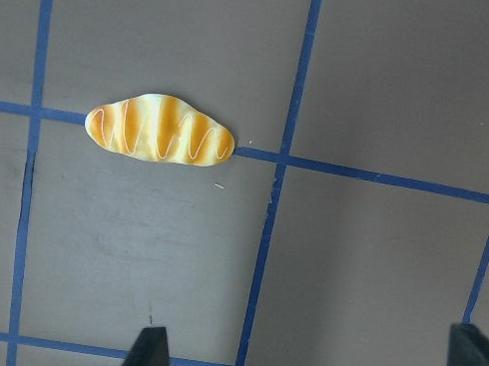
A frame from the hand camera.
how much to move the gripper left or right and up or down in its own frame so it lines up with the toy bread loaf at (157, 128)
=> 0.122 m to the left and 0.069 m up.
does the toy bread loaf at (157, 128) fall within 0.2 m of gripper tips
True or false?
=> False.
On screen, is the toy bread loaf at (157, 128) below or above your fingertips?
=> Above.
